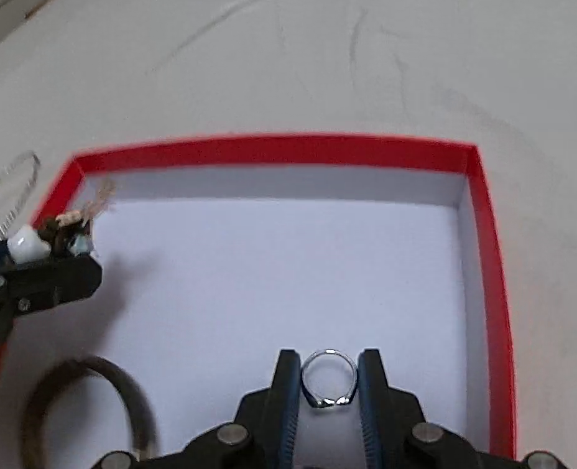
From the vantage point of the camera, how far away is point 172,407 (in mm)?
136

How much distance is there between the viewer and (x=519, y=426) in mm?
110

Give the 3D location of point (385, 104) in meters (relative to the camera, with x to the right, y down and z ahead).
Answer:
(0.061, -0.084, 0.231)

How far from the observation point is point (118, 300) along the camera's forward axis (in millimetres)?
168

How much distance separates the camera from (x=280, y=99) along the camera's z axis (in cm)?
25.0

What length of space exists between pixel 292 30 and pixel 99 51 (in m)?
0.254

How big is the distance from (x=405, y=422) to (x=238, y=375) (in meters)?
0.079

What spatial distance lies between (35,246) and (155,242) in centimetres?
6.7

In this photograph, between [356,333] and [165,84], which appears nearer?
[356,333]

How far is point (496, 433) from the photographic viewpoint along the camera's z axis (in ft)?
0.293

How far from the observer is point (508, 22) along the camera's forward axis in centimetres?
30.7

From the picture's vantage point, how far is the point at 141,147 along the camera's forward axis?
17.5 cm

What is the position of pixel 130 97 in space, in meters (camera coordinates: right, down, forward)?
(-0.138, -0.118, 0.295)

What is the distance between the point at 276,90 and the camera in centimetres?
25.8

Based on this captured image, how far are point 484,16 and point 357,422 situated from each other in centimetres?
39.9

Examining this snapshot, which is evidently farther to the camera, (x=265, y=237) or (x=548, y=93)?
(x=548, y=93)

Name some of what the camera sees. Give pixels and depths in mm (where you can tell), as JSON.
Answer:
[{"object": "small silver ring", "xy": [329, 379]}, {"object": "dark brown bangle", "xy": [87, 432]}, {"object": "bracelet", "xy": [53, 230]}, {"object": "red box", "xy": [272, 149], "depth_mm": 163}]

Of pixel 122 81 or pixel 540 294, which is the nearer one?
pixel 540 294
